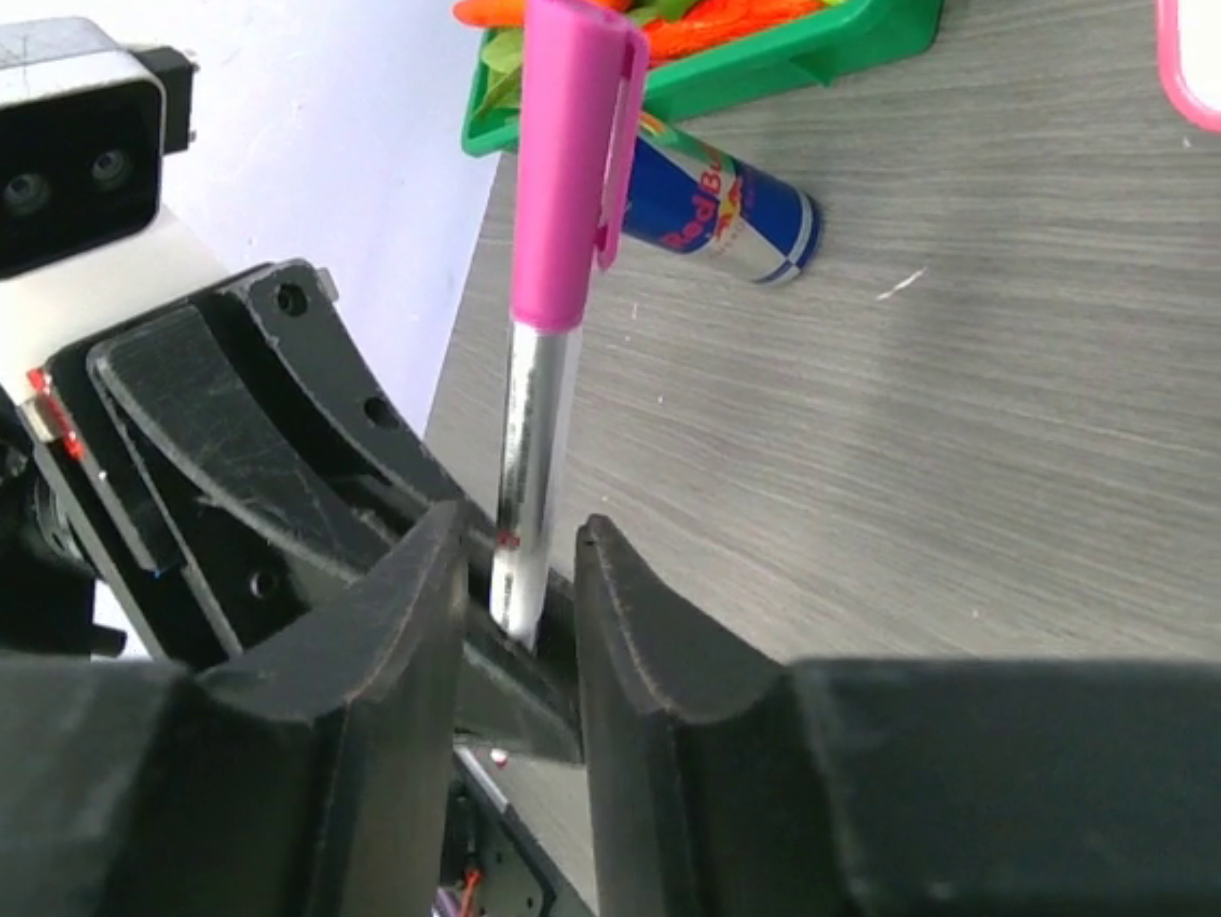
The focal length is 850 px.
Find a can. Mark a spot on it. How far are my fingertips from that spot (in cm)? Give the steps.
Where the fingertips would meet: pixel (518, 526), depth ≈ 14.9 cm
Can: pixel (706, 208), depth ≈ 37.8 cm
Forward = object depth - fingertip depth = 37.8 - 14.9 = 22.9 cm
Right of the fingertips ≈ 8.0 cm
Down from the fingertips ≈ -11.5 cm
Distance = sqrt(forward^2 + right^2 + down^2) = sqrt(22.9^2 + 8.0^2 + (-11.5)^2) = 26.8 cm
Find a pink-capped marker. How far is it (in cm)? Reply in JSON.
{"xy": [585, 59], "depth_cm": 9.6}
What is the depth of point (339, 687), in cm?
7.2
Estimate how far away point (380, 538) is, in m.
0.170
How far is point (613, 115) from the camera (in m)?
0.102
